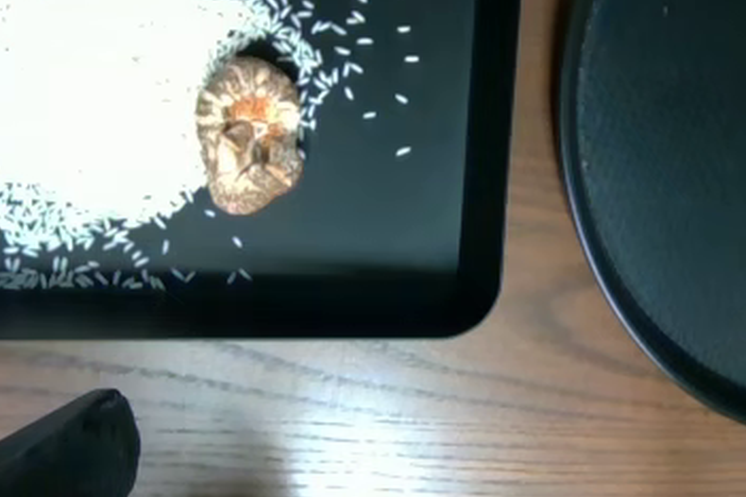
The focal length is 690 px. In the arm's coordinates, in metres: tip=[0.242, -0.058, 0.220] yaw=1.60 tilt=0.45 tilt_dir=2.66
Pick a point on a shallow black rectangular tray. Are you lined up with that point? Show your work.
Shallow black rectangular tray: pixel (375, 249)
Spot straight below the gripper: (345, 217)
Gap right in the image ≈ 0.014 m
Gap up in the image ≈ -0.016 m
Image right, in the arm's axes = (cos(yaw), sin(yaw)) = (cos(1.60), sin(1.60)) = (-0.029, 1.000)
Image up, in the arm's axes = (-sin(yaw), cos(yaw)) = (-1.000, -0.029)
Move = gap right · image right + gap up · image up = 0.014 · (-0.029, 1.000) + (-0.016) · (-1.000, -0.029) = (0.016, 0.014) m
Goal = tip + move = (0.242, -0.058) + (0.016, 0.014) = (0.258, -0.044) m
Distance to move = √(0.016² + 0.014²) = 0.021 m
Lined up (within 0.02 m)? 0.021 ≥ 0.02, so no
